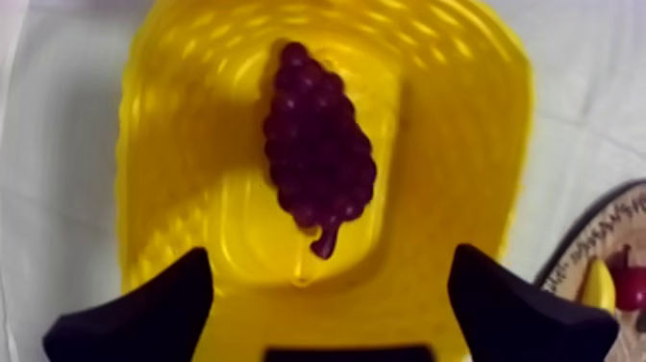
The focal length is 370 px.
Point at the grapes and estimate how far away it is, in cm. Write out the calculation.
Pixel: (317, 159)
Edges: (269, 168), (359, 127)
Apparent size = √((359 - 269)² + (168 - 127)²) = 99 px
Real size ≈ 6.7 cm
Depth = focal length · real size / apparent size = 370 · 6.7 / 99 = 25.0 cm
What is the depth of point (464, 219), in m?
0.202
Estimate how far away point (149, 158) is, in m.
0.174
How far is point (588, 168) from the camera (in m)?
0.276
